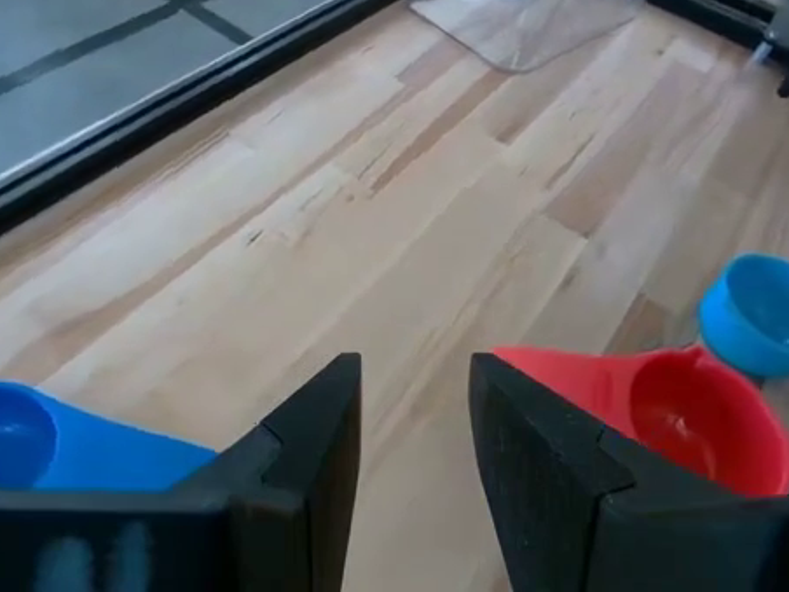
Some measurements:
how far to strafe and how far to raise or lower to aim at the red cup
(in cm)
right 13.9, down 9.6
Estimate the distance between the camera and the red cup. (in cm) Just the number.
28.3
